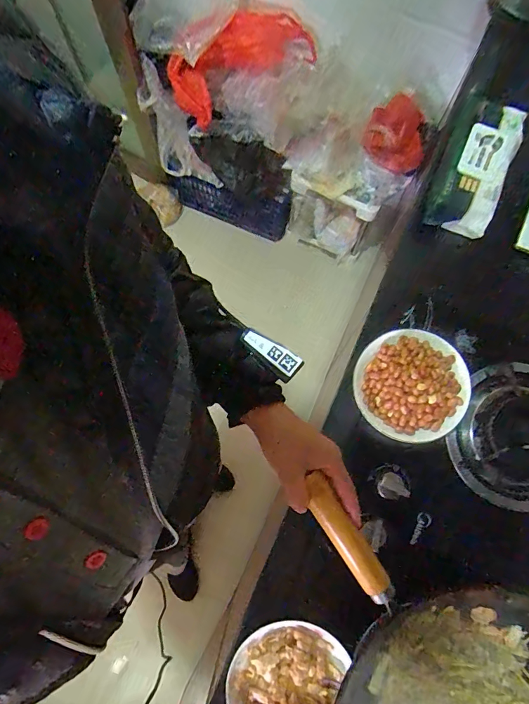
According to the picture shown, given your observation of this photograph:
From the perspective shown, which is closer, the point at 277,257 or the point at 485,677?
the point at 485,677

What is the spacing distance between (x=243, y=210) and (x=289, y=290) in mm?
410

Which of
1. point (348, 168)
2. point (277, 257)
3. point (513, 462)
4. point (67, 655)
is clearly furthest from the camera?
point (277, 257)

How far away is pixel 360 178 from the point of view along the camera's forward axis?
121.5 cm

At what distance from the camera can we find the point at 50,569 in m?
0.200

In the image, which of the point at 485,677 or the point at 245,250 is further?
the point at 245,250

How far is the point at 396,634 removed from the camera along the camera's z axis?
456mm

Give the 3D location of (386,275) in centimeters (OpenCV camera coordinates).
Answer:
(43.2, -25.5, 148.5)

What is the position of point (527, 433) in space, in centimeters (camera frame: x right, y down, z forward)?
(41.1, 13.2, 61.5)

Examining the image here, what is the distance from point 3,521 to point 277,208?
1377 millimetres

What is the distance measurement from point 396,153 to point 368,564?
1.057 m

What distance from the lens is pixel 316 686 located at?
48.7 cm

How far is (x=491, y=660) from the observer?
448 millimetres

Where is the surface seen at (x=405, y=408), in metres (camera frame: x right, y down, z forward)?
(0.211, 0.090, 0.592)

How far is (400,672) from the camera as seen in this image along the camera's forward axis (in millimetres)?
440

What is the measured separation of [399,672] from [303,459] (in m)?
0.310

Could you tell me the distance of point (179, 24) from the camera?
105.7 centimetres

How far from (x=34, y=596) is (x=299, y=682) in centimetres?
47.1

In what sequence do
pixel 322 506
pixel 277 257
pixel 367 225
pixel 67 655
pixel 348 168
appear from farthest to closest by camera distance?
pixel 277 257
pixel 367 225
pixel 348 168
pixel 322 506
pixel 67 655

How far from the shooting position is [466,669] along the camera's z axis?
0.444 m

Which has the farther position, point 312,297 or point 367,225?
point 312,297

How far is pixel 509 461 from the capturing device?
1.970 feet

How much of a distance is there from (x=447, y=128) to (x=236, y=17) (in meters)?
0.617
